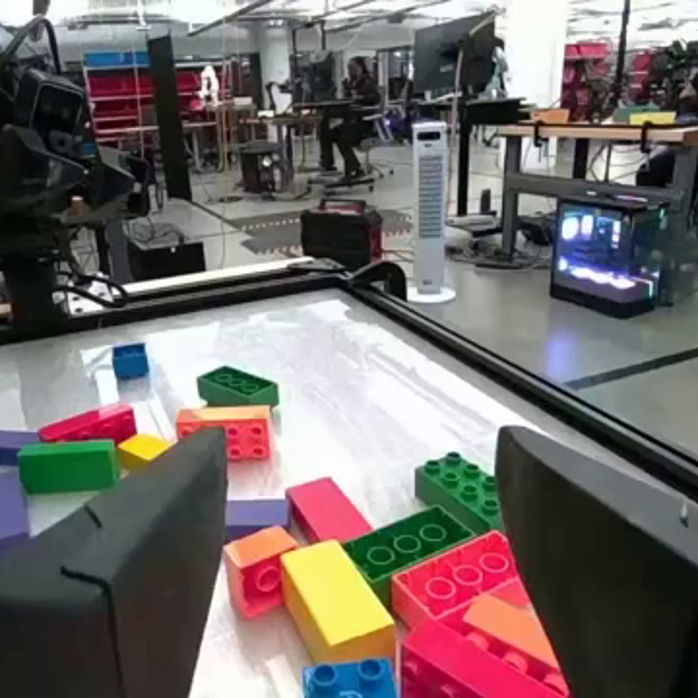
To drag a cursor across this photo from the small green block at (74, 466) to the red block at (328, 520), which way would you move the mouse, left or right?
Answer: right
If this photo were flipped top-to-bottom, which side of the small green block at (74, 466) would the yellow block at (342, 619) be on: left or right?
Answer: right
